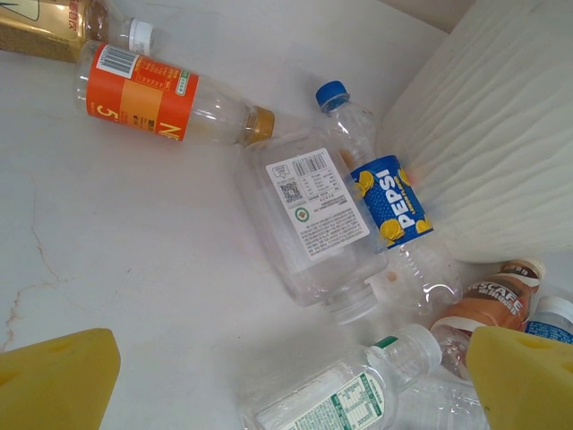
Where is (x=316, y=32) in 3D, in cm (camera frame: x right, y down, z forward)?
(3.5, -21.8, 41.9)

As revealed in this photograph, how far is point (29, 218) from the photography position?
26.4 centimetres

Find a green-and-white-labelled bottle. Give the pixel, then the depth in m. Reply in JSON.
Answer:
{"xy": [349, 394], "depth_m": 0.236}

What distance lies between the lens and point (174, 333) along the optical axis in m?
0.267

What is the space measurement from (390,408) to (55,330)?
0.243m

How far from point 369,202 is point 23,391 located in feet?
0.911

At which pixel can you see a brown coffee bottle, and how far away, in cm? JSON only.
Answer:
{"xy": [488, 300], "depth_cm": 30.4}

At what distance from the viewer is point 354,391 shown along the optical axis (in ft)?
0.783

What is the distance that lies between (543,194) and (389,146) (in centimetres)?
14.1

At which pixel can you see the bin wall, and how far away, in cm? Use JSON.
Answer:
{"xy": [501, 134], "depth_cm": 24.6}

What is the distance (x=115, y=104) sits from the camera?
0.266 meters

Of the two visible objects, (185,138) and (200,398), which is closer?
(200,398)

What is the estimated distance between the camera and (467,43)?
24.6cm

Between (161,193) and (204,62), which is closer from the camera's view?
(161,193)

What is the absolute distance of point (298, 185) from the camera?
0.943 feet

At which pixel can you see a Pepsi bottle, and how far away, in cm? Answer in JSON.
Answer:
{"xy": [385, 197], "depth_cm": 30.3}

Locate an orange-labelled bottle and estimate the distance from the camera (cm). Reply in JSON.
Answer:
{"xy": [139, 94], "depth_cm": 26.6}

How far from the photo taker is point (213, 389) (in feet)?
0.861

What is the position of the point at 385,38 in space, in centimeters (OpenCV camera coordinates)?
(12.8, -22.9, 45.4)

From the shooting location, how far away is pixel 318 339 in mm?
298

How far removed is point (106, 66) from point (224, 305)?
203 millimetres

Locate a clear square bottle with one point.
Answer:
[313,215]

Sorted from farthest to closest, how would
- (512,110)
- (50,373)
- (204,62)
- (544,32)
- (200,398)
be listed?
(204,62), (200,398), (512,110), (544,32), (50,373)
